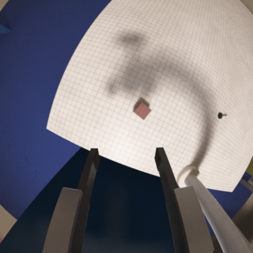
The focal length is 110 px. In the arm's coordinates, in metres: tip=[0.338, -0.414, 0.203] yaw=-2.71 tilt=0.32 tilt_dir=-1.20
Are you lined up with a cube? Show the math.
Cube: pixel (142, 110)
Where the gripper would land: (125, 126)
Error right in the picture ≈ 0.041 m
Error up in the picture ≈ 0.043 m
Picture right, in the arm's axes = (cos(yaw), sin(yaw)) = (cos(-2.71), sin(-2.71)) = (-0.908, -0.418)
Picture up, in the arm's axes = (-sin(yaw), cos(yaw)) = (0.418, -0.908)
Move = error right · picture right + error up · picture up = 0.041 · (-0.908, -0.418) + 0.043 · (0.418, -0.908) = (-0.019, -0.056) m
Target = tip + move = (0.338, -0.414) + (-0.019, -0.056) = (0.319, -0.470) m
Distance to move = √((-0.019)² + (-0.056)²) = 0.059 m
Lined up (within 0.02 m)? 0.059 ≥ 0.02, so no
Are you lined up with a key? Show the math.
Key: pixel (221, 115)
Where the gripper would land: (125, 126)
Error right in the picture ≈ 0.335 m
Error up in the picture ≈ 0.033 m
Picture right, in the arm's axes = (cos(yaw), sin(yaw)) = (cos(-2.71), sin(-2.71)) = (-0.908, -0.418)
Picture up, in the arm's axes = (-sin(yaw), cos(yaw)) = (0.418, -0.908)
Move = error right · picture right + error up · picture up = 0.335 · (-0.908, -0.418) + 0.033 · (0.418, -0.908) = (-0.290, -0.170) m
Target = tip + move = (0.338, -0.414) + (-0.290, -0.170) = (0.048, -0.584) m
Distance to move = √((-0.290)² + (-0.170)²) = 0.336 m
Lined up (within 0.02 m)? 0.336 ≥ 0.02, so no
